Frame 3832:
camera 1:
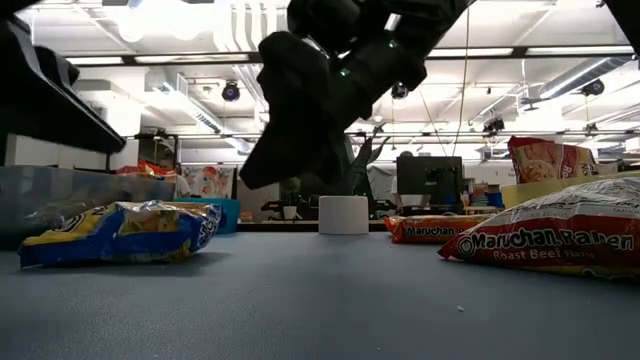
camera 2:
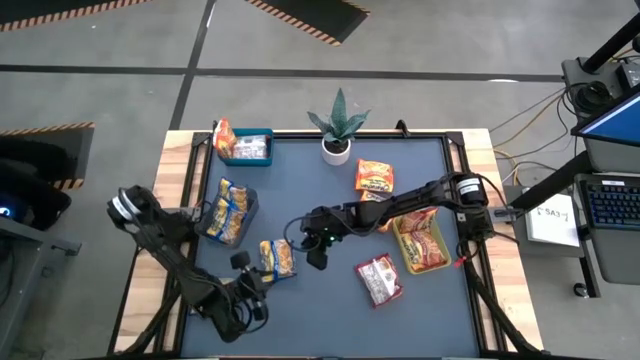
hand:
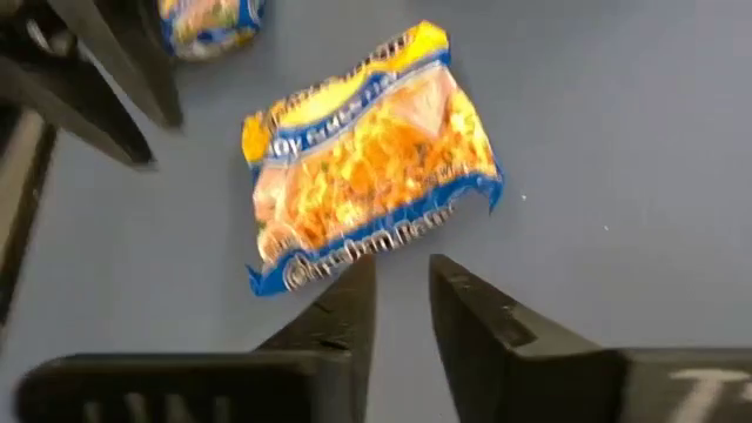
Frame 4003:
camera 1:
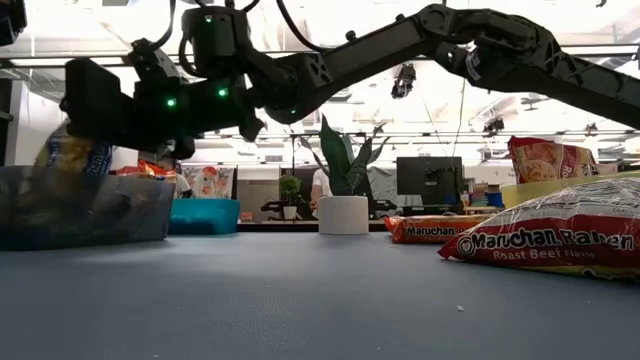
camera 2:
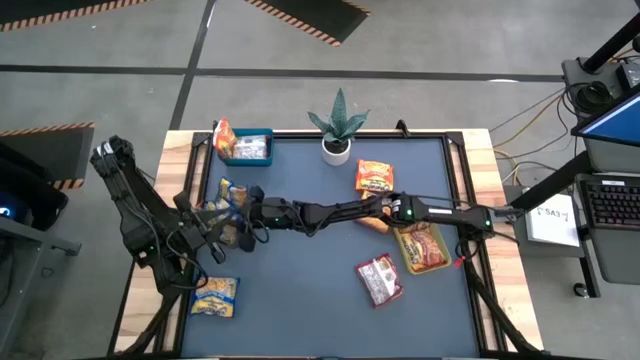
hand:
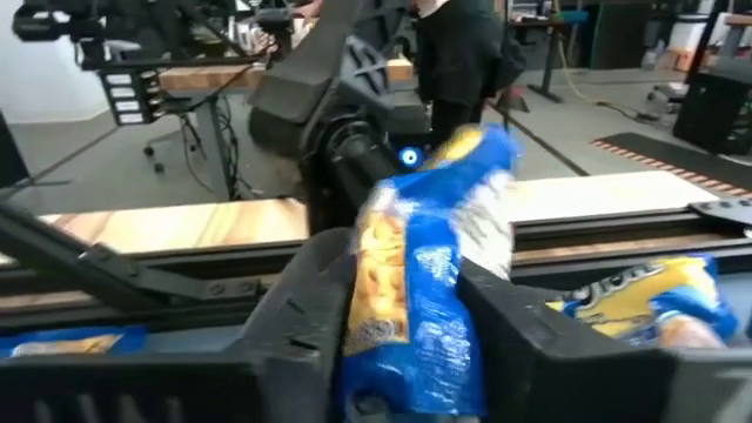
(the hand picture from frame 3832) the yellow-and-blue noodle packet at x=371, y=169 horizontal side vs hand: Left.
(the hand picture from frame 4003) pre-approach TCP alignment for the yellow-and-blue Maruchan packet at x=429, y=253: 0.3 centimetres right / 1.5 centimetres up.
